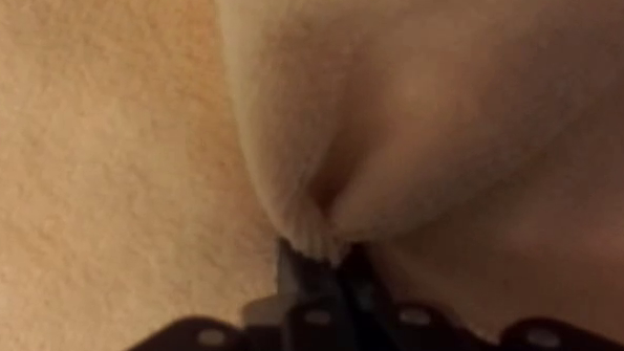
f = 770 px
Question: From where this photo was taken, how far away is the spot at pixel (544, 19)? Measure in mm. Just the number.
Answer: 162

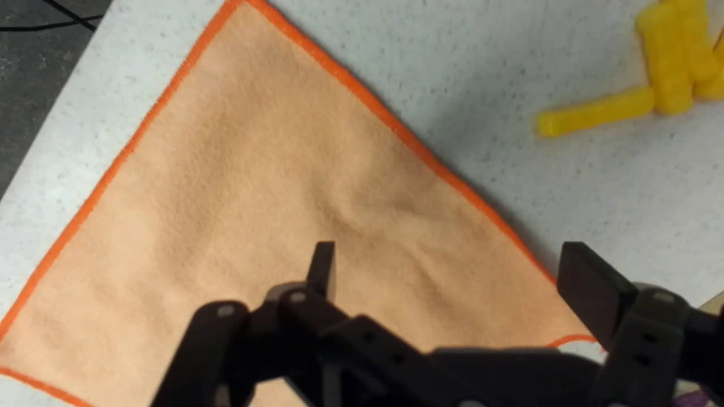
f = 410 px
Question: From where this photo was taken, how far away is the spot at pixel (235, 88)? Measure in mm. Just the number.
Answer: 199

